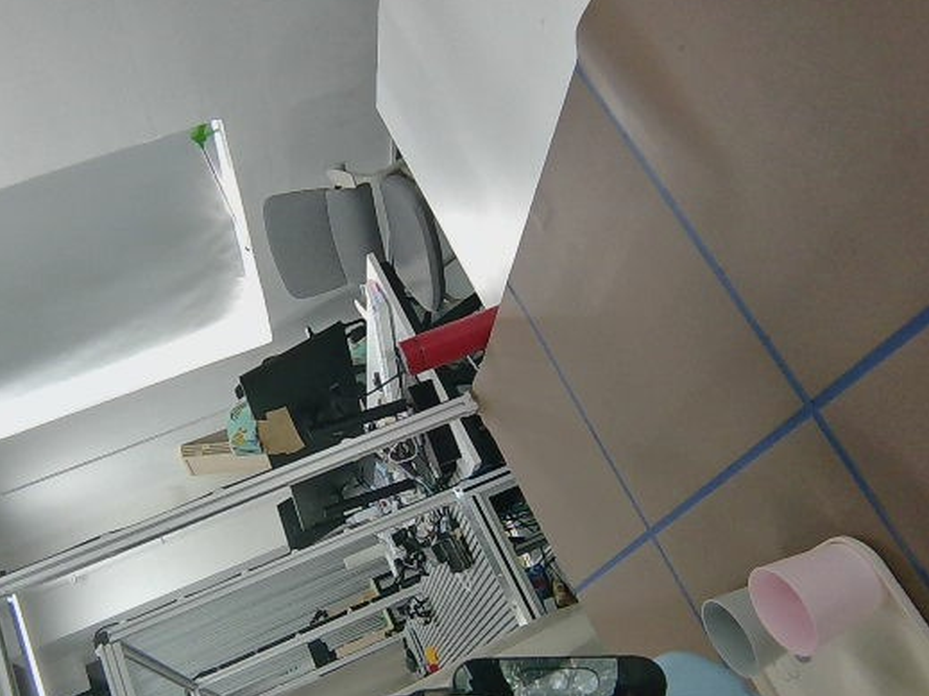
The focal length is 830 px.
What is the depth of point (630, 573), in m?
1.16
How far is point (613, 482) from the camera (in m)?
1.10
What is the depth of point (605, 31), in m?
0.75
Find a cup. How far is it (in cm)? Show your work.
Pixel: (813, 594)
Edges: (761, 620), (876, 575)
Size in pixels = sqrt((876 - 761)^2 + (620 - 575)^2) = 123 px
Physical size ≈ 9.6 cm
Depth = focal length * physical size / size in pixels = 830 * 9.6 / 123 = 64.8 cm
